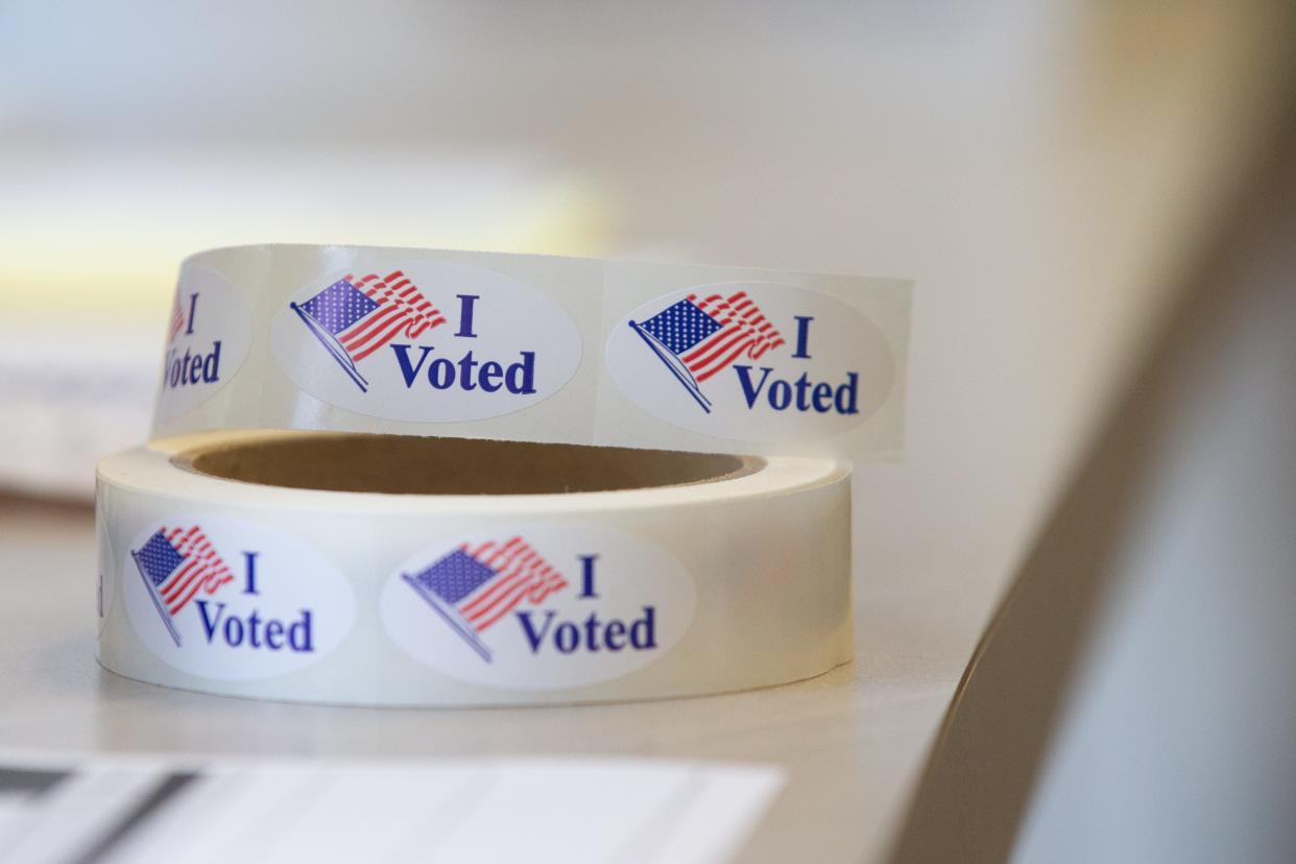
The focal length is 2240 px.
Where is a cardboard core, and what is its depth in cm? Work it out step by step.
Location: (455, 464)
Endpoints: (175, 459), (756, 470)
Apparent span = √((756 - 175)² + (470 - 459)²) = 581 px
Physical span ≈ 9.5 cm
Depth = focal length · physical span / apparent span = 2240 · 9.5 / 581 = 36.6 cm
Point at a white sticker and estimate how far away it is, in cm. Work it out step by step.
Location: (540, 606)
Endpoints: (381, 612), (692, 601)
Apparent span = √((692 - 381)² + (612 - 601)²) = 311 px
Physical span ≈ 3.9 cm
Depth = focal length · physical span / apparent span = 2240 · 3.9 / 311 = 28.1 cm
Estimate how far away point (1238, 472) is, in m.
0.40
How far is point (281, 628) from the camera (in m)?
0.29
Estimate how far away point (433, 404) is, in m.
0.31
